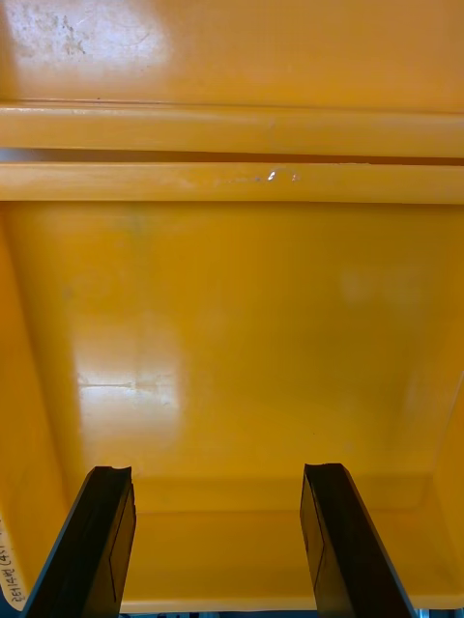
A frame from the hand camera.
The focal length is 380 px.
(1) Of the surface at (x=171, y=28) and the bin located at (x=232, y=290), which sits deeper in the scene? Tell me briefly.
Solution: It would be the bin located at (x=232, y=290).
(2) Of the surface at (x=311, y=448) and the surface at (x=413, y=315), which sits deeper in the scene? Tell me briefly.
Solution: It would be the surface at (x=311, y=448).
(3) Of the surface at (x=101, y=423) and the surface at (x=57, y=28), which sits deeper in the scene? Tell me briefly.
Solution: It would be the surface at (x=101, y=423).
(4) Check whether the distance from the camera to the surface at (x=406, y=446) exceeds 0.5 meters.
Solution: No
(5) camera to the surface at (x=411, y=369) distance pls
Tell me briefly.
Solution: Estimated at 0.263 meters.
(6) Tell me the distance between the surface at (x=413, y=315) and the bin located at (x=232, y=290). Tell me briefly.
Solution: I get 0.120 meters.
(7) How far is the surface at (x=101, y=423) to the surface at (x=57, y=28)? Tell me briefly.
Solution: Approximately 0.242 meters.
